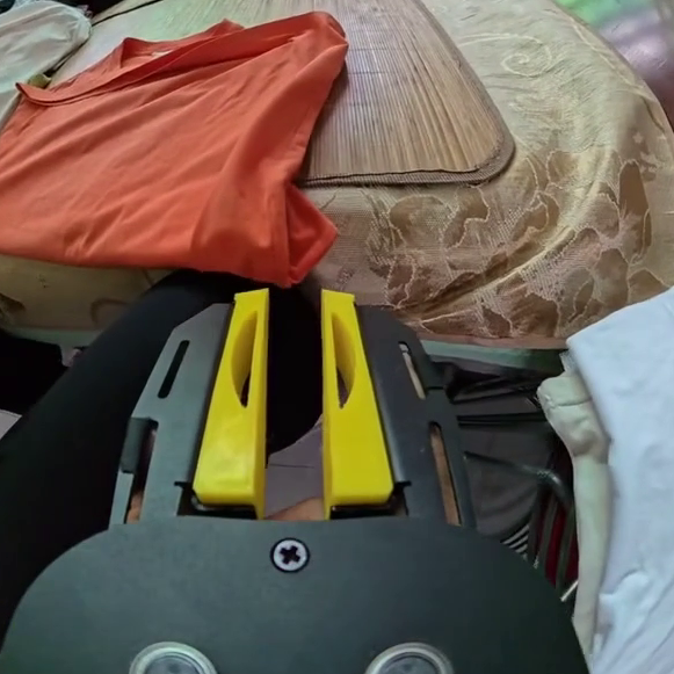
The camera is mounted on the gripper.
I'm trying to figure out how much farther back point column 508, row 369 is than point column 147, row 185. Any idea (millimetres)? Leave out the unit. Answer: 93
distance from camera to point column 24, row 224 (millimetres)? Leave out the unit. Answer: 249
does the camera sit more than 100 mm from point column 538, row 154
Write 1 for yes and 0 for no. Answer: 1
How far into the scene is point column 241, row 544, counting from the camera (millimetres)? Leave out the unit. Answer: 48
Tell me how far into the scene point column 352, row 230 sits, measured from the camera. Use millimetres. Leave out the unit. Answer: 254
From where this photo was taken, how far away is point column 262, row 62 (millimetres)? Leave out the unit. Answer: 296
